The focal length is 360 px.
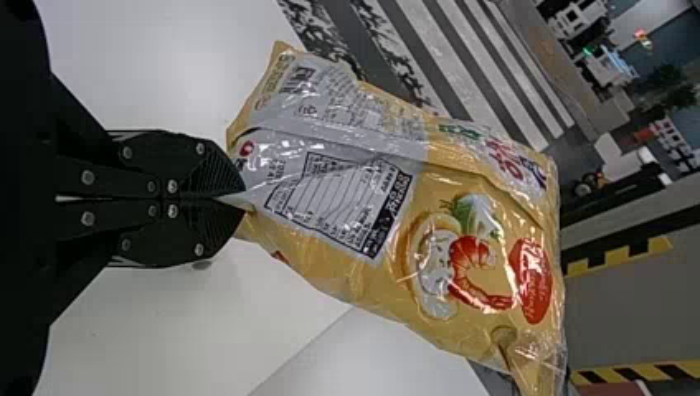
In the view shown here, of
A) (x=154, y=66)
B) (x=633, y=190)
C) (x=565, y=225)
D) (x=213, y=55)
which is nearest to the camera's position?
(x=154, y=66)

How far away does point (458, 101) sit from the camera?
9.503 feet

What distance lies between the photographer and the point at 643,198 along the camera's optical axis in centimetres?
179.3

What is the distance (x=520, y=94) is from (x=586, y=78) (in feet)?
15.107

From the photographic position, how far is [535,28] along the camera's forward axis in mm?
6368

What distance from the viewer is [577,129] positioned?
5.210 metres

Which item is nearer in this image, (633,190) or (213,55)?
(213,55)

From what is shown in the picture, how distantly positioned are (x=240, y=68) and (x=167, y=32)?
94 millimetres

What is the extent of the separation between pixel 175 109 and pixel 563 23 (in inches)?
358.11

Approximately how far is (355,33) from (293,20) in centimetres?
52.5

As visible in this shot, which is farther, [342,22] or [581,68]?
[581,68]

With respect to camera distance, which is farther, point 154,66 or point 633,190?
point 633,190

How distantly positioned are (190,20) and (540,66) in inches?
247.72

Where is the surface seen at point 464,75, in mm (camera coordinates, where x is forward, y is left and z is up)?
(3261, -995, 1109)

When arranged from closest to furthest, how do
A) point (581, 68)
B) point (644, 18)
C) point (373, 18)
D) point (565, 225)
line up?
1. point (565, 225)
2. point (373, 18)
3. point (581, 68)
4. point (644, 18)

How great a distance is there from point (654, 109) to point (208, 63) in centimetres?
1461.8

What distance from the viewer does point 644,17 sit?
35.350 feet

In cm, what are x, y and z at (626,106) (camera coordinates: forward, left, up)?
(651.0, -496.4, 165.3)

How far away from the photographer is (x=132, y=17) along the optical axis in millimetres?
418

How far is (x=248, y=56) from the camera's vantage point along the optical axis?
51.0 cm

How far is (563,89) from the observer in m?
5.784

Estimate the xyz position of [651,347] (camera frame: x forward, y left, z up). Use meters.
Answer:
(1.778, -1.478, -0.756)

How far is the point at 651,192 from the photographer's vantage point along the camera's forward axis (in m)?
1.619
